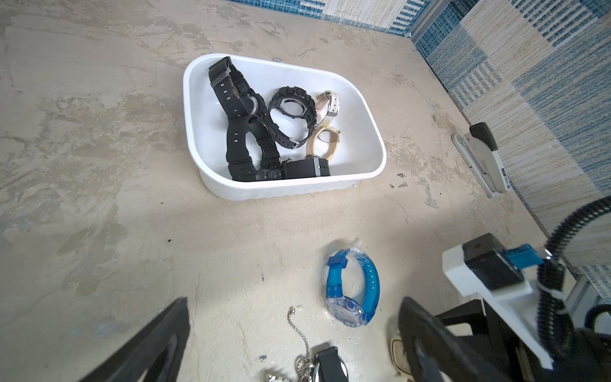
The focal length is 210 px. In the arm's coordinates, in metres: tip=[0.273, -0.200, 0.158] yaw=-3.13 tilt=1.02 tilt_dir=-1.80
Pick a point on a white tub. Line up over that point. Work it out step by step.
White tub: pixel (359, 159)
Going straight down, the gripper lands at: (244, 310)
Gap right in the image ≈ 0.152 m
Gap up in the image ≈ 0.188 m
Image right, in the arm's axes = (cos(yaw), sin(yaw)) = (cos(-3.13), sin(-3.13)) = (-1.000, -0.012)
Image up, in the arm's axes = (-sin(yaw), cos(yaw)) = (0.012, -1.000)
Move = gap right × image right + gap up × image up = 0.152 × (-1.000, -0.012) + 0.188 × (0.012, -1.000) = (-0.150, -0.190) m
Target = tip + move = (0.273, -0.200) + (-0.150, -0.190) = (0.123, -0.390) m
Length of the move = √((-0.150)² + (-0.190)²) = 0.242 m
Lined up before the move (within 0.02 m)? 0.242 ≥ 0.02, so no
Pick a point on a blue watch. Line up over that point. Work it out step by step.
Blue watch: pixel (355, 313)
Going straight down, the gripper lands at: (244, 310)
Gap right in the image ≈ 0.105 m
Gap up in the image ≈ -0.004 m
Image right, in the arm's axes = (cos(yaw), sin(yaw)) = (cos(-3.13), sin(-3.13)) = (-1.000, -0.012)
Image up, in the arm's axes = (-sin(yaw), cos(yaw)) = (0.012, -1.000)
Move = gap right × image right + gap up × image up = 0.105 × (-1.000, -0.012) + (-0.004) × (0.012, -1.000) = (-0.105, 0.003) m
Target = tip + move = (0.273, -0.200) + (-0.105, 0.003) = (0.168, -0.197) m
Length of the move = √((-0.105)² + 0.003²) = 0.105 m
Lined up before the move (within 0.02 m)? 0.105 ≥ 0.02, so no
